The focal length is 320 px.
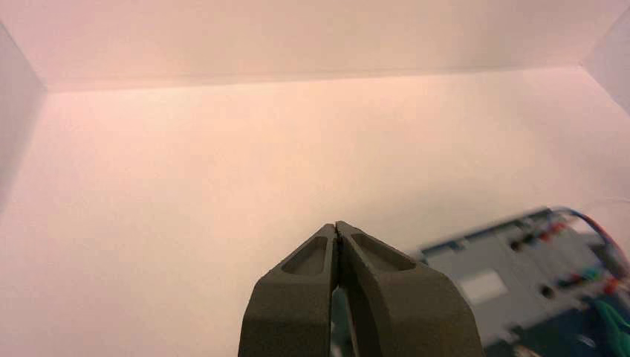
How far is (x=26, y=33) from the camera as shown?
40.8 cm

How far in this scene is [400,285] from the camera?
8.0 centimetres

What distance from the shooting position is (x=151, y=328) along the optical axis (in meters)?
0.338

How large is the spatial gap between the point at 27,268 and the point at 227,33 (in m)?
0.376

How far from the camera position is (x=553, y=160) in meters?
0.499

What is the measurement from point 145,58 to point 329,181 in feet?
1.051

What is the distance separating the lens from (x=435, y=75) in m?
0.576

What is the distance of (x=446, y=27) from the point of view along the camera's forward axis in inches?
20.09

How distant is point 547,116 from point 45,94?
80.1 cm

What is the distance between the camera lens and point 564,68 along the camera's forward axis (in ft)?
2.045

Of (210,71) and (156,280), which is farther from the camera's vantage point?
(210,71)

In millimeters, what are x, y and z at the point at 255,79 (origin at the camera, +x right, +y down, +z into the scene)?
(-95, -164, 522)

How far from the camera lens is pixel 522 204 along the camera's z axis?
0.451 m

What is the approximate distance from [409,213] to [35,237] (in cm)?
45.4

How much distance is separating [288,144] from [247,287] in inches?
8.08

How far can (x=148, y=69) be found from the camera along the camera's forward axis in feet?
1.569

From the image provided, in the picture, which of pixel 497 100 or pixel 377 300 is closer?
pixel 377 300

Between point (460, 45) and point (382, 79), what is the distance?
14.1cm

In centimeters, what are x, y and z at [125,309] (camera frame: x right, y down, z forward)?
(-20.2, 13.9, 34.3)

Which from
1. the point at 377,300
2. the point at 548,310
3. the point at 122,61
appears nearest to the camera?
the point at 377,300

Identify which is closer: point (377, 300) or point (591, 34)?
point (377, 300)

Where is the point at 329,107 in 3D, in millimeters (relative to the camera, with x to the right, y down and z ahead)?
(25, -115, 511)

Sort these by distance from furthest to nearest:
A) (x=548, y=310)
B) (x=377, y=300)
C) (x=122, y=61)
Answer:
(x=122, y=61) → (x=548, y=310) → (x=377, y=300)
